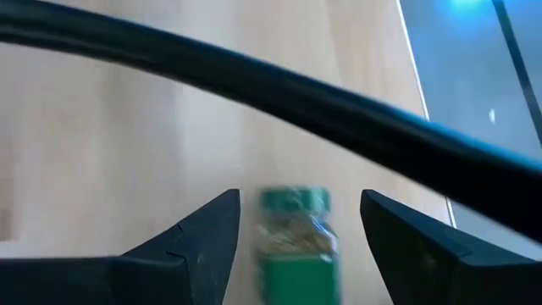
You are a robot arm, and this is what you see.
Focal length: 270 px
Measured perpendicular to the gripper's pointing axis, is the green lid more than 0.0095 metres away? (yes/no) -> yes
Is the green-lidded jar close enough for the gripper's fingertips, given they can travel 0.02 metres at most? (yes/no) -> no
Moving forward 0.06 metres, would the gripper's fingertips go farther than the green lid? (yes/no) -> yes
